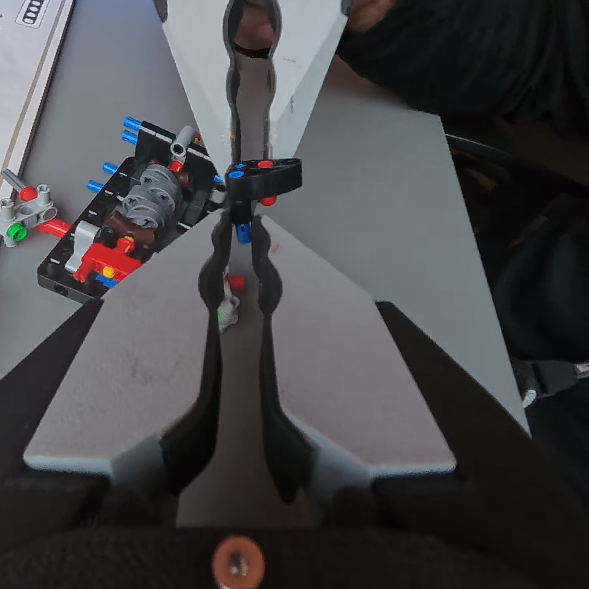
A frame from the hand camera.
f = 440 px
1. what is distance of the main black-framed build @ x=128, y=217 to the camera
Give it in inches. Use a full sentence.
In camera coordinates, the main black-framed build @ x=128, y=217 has a depth of 6.8 in.
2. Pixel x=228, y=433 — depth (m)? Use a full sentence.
The depth of pixel x=228, y=433 is 0.173 m.
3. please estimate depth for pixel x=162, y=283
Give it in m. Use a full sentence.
The camera is separated from pixel x=162, y=283 by 0.098 m.
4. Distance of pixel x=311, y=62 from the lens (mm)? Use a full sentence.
The depth of pixel x=311, y=62 is 144 mm.
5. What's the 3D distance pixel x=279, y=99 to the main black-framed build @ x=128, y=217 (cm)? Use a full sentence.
A straight line from pixel x=279, y=99 to the main black-framed build @ x=128, y=217 would be 7.9 cm long.
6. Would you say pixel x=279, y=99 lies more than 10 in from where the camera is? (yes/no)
no
